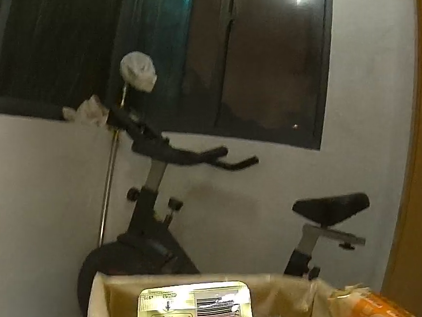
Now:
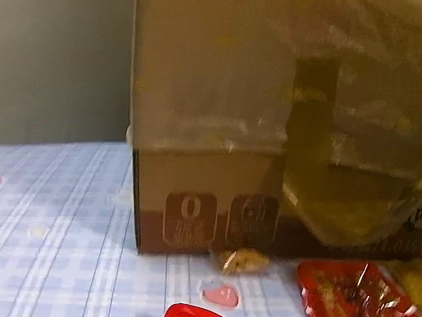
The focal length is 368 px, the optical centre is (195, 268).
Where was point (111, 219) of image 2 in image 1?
out of view
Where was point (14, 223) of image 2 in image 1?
out of view
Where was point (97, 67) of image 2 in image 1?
[47, 239]
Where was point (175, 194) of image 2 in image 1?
out of view
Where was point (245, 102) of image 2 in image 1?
out of view
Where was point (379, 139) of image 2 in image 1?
out of view
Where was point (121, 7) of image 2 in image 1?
[70, 175]
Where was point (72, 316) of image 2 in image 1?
out of view
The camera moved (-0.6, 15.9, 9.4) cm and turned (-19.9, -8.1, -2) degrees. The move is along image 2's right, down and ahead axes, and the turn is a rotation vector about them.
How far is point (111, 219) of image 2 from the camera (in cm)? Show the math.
In image 1: out of view, so can't triangulate
Depth ≈ 29.9 cm
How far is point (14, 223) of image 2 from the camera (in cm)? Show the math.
In image 1: out of view, so can't triangulate
Depth ≈ 28.3 cm
